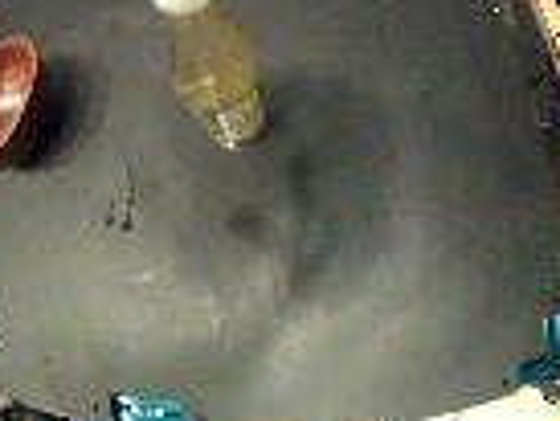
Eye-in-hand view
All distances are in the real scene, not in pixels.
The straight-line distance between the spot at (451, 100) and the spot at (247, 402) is 46.4 centimeters.
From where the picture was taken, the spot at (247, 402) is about 32.3 centimeters away.
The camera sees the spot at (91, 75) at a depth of 41.2 centimeters.
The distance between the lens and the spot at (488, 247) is 33.5 centimeters.
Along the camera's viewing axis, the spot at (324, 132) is 37.1 centimeters out.
